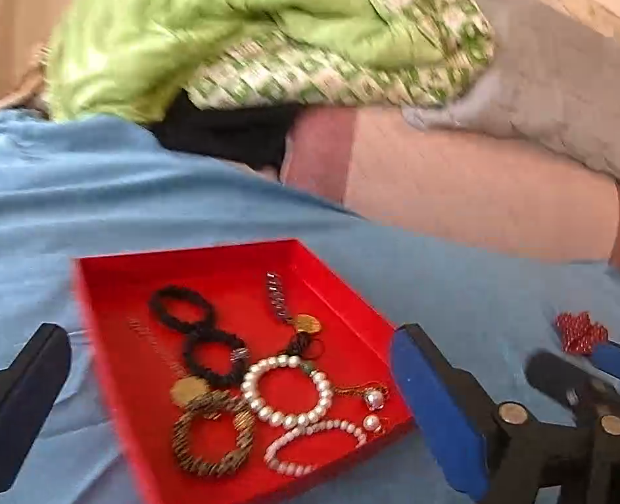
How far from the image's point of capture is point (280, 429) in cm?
26.2

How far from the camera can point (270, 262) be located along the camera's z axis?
43.3 centimetres

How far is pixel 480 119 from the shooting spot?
2.083 ft

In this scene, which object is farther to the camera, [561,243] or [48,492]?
[561,243]

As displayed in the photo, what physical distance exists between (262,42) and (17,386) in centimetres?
70.2

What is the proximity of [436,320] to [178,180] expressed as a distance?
37.0 cm

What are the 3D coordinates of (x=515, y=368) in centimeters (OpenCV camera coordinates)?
(22.8, 12.9, 38.9)

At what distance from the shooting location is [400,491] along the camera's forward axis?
0.781 ft

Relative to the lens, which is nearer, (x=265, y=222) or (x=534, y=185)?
(x=265, y=222)

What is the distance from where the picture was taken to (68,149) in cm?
52.8

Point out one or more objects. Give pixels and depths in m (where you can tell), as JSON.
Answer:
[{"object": "leopard-print scrunchie", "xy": [213, 435], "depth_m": 0.240}, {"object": "grey pillow", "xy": [555, 89], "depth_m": 0.648}, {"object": "pearl bracelet", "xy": [286, 390]}, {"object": "red tray", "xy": [116, 339], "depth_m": 0.281}, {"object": "green quilt", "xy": [222, 23], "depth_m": 0.609}]

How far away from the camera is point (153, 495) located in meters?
0.162

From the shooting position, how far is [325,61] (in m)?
0.621

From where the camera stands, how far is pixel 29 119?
547mm

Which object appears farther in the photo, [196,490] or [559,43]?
[559,43]

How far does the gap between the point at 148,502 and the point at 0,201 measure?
14.56 inches

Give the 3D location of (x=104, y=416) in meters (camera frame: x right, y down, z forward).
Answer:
(-0.126, 0.110, 0.221)

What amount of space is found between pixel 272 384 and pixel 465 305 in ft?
0.944
